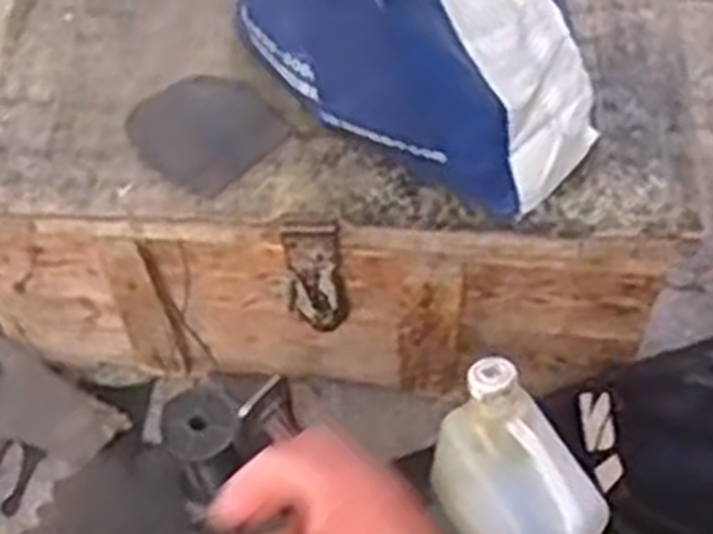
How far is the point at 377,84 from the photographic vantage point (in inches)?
23.40

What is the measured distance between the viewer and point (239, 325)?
0.77m

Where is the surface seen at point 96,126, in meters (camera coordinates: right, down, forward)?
(-0.176, -0.096, 0.700)

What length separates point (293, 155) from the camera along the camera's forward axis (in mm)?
685

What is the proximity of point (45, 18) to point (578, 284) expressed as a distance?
42.0 cm

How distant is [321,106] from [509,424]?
0.742 feet

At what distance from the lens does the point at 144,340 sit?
2.482 ft

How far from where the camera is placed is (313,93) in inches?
25.84

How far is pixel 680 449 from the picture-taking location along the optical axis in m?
0.74

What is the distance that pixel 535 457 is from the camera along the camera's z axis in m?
0.63

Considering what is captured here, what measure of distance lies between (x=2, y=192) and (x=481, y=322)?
0.34 metres

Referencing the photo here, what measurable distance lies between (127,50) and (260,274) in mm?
190

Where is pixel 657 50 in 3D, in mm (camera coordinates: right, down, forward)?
(202, -146, 722)

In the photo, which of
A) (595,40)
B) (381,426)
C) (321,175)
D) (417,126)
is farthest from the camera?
(381,426)

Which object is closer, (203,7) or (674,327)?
(203,7)

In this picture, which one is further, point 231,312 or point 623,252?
point 231,312

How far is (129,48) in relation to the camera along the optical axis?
73.9cm

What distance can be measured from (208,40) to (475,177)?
234 mm

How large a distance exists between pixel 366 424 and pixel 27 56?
376 millimetres

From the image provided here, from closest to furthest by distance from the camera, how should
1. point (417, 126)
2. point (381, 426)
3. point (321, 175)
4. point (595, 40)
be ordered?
1. point (417, 126)
2. point (321, 175)
3. point (595, 40)
4. point (381, 426)

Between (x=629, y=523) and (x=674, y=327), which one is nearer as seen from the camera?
(x=629, y=523)

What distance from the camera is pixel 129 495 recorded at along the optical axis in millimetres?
761

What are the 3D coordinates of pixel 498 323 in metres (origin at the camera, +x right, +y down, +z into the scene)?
(0.099, 0.040, 0.739)
